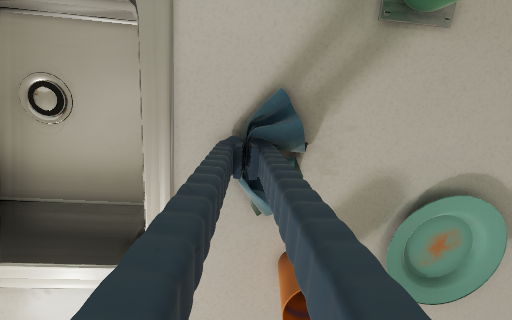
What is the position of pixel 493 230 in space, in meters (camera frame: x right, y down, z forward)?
(0.341, 0.101, 0.351)

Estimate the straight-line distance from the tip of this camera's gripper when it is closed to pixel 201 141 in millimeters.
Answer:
60

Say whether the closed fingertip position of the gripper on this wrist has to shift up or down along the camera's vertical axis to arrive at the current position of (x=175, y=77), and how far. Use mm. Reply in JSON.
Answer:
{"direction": "up", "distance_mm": 93}

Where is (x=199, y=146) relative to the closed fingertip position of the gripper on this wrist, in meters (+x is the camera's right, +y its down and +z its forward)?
(-0.059, -0.013, 0.009)

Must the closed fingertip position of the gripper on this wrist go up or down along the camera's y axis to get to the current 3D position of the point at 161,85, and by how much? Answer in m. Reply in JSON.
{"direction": "up", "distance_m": 0.083}

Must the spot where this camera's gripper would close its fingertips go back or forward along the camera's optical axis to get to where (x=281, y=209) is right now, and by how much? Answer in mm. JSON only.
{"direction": "back", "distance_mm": 149}

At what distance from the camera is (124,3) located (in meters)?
0.353

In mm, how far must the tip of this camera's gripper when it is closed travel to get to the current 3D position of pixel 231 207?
80

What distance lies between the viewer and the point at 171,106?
0.294m

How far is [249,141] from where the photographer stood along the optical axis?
0.297m

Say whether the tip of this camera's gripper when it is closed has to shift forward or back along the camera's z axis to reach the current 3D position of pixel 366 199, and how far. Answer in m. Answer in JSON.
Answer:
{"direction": "forward", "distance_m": 0.043}

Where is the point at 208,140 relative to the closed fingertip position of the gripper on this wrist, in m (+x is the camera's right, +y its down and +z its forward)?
(-0.047, -0.020, 0.007)

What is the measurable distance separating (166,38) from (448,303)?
1.887 ft

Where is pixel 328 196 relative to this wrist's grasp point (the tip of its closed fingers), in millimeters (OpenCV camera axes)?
(114, 55, 38)

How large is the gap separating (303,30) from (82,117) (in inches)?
16.59

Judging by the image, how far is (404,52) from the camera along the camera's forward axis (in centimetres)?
29.9

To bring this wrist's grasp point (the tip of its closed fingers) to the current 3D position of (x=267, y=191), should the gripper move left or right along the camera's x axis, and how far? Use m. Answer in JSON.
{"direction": "right", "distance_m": 0.023}

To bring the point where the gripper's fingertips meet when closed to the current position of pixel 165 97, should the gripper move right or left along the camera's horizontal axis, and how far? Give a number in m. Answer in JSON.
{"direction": "left", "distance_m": 0.095}

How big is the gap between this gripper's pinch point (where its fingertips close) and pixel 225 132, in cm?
4.0

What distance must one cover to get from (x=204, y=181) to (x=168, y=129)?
16.8 centimetres
